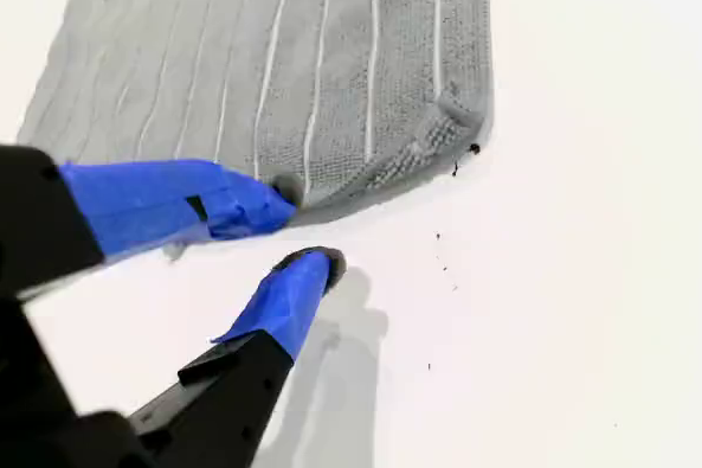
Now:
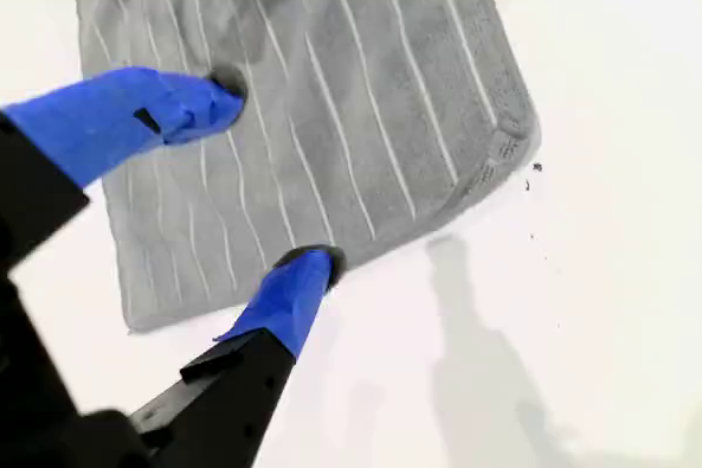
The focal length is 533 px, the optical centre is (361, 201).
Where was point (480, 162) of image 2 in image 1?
[401, 145]
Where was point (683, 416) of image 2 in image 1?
out of view
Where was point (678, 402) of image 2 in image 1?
out of view
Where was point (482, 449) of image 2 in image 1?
out of view
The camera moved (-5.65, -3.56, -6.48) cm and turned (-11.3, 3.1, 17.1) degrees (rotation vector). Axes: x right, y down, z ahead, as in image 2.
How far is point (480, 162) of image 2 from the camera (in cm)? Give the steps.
Match in image 1: (401, 145)
Lens distortion: small
Corrected for the turn = (401, 145) rotated by (11.3, -3.1, -17.1) degrees = (338, 31)
Shift in x = 338 - 480 = -142 px
Pixels from centre = 338 - 361 = -23 px
Depth = (focal length × move right - pixels from centre × move ahead) / shift = (533 × (-5.65) - (-23) × (-6.48)) / (-142) = (-3011.45 - 149.04) / (-142) = -3160.49 / (-142) = 22.3 cm
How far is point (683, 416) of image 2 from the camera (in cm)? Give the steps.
Match in image 1: out of view, so can't triangulate
Estimated depth ≈ 18.7 cm
